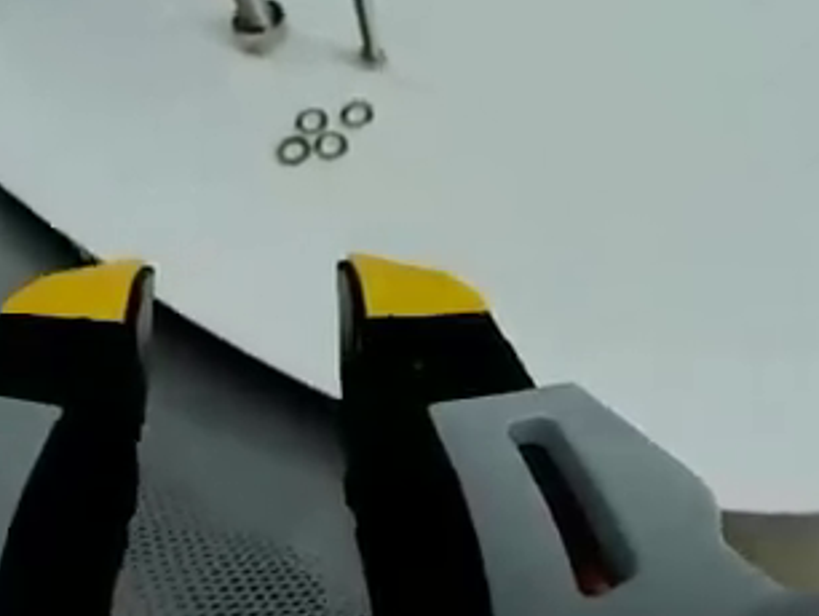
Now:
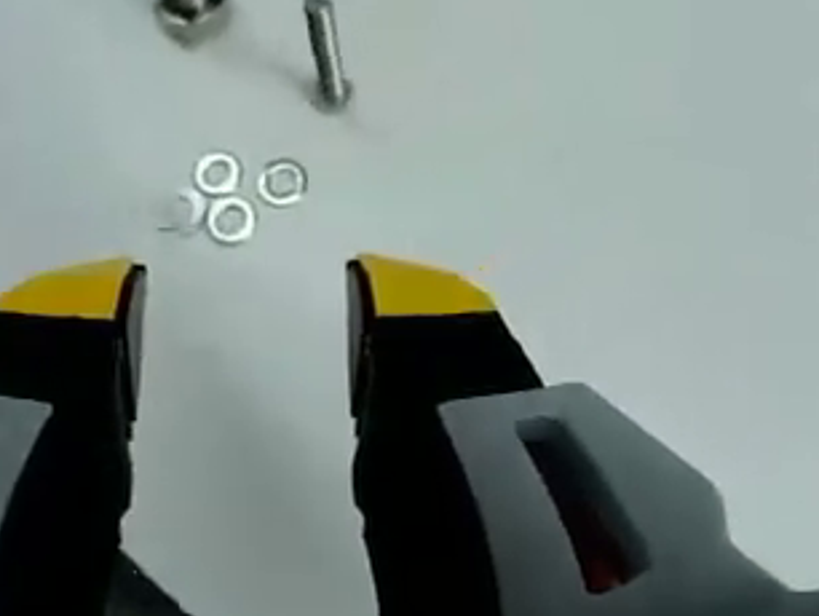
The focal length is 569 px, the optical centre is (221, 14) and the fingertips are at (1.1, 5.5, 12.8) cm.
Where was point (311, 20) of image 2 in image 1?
[358, 1]
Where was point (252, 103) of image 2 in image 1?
[315, 80]
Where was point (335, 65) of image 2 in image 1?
[375, 37]
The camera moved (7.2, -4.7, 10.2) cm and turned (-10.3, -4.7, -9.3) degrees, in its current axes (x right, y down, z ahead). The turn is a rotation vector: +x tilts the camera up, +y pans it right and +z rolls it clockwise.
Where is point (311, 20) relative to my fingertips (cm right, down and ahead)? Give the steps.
Same point in image 1: (358, 1)
Lens distortion: small
Without the rotation = (358, 1) rotated by (10.3, 4.7, 9.3) degrees = (420, -77)
Disparity in x = 420 - 311 = 109 px
Pixels from centre = 420 - 221 = 199 px
Depth = (focal length × move right - pixels from centre × move ahead) / disparity = (569 × 7.2 - 199 × 10.2) / 109 = (4096.8 - 2029.8) / 109 = 2067 / 109 = 19.0 cm
Right of the camera = (x - centre x) × depth / focal length = (311 - 221) × 19.0 / 569 = 3.0 cm
Down from the camera = (y - centre y) × depth / focal length = (20 - 14) × 19.0 / 569 = 0.2 cm
From the fingertips = (right, down, depth) - fingertips = (3.0, 0.2, 19.0) - (1.1, 5.5, 12.8) = (1.9, -5.3, 6.2) cm
Would closing now pinch that exact spot? no
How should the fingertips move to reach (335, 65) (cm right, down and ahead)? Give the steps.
Same point in image 1: (375, 37)
Lens distortion: small
Without the rotation = (375, 37) rotated by (10.3, 4.7, 9.3) degrees = (430, -37)
Disparity in y = -37 - 65 = -102 px
Pixels from centre = -37 - 14 = -51 px
Depth = (focal length × move down - pixels from centre × move ahead) / disparity = (569 × (-4.7) - (-51) × 10.2) / (-102) = (-2674.3 - (-520.2)) / (-102) = -2154.1 / (-102) = 21.1 cm
Right of the camera = (x - centre x) × depth / focal length = (335 - 221) × 21.1 / 569 = 4.2 cm
Down from the camera = (y - centre y) × depth / focal length = (65 - 14) × 21.1 / 569 = 1.9 cm
From the fingertips = (right, down, depth) - fingertips = (4.2, 1.9, 21.1) - (1.1, 5.5, 12.8) = (3.1, -3.6, 8.3) cm
Would closing now pinch that exact spot? no
